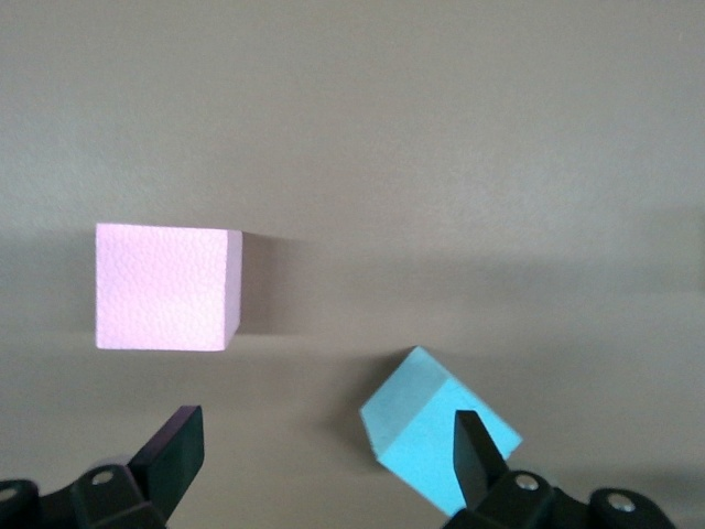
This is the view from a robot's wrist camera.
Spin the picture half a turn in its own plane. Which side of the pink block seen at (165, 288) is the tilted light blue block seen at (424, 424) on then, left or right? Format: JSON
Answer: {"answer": "left"}
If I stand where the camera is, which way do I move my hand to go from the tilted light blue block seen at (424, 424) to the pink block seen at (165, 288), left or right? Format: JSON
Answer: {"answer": "left"}
